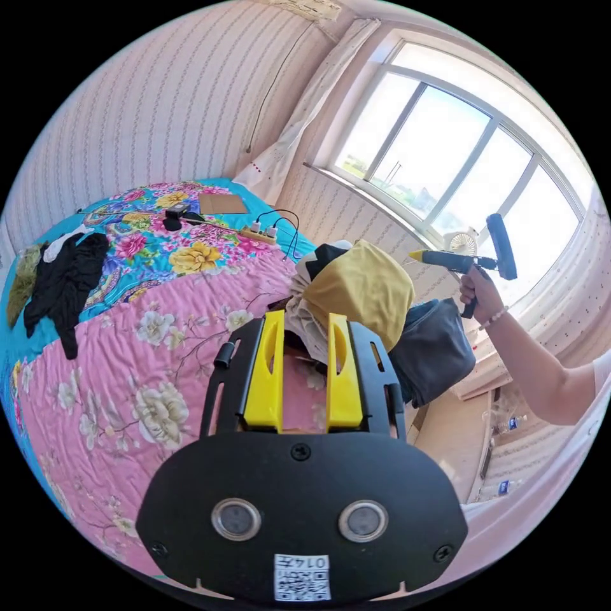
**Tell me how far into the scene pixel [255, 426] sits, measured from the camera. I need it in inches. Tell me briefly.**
The distance from the camera to pixel [255, 426] is 2.4 in.

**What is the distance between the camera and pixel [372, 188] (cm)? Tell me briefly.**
Pixel [372, 188] lies at roughly 128.0 cm from the camera.

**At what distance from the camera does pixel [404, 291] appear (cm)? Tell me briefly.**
The depth of pixel [404, 291] is 43.9 cm.

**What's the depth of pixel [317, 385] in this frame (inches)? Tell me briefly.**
The range from the camera to pixel [317, 385] is 21.9 in.

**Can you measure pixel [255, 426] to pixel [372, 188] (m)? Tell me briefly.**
A straight line from pixel [255, 426] to pixel [372, 188] would be 1.755 m long.

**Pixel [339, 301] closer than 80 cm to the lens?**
yes

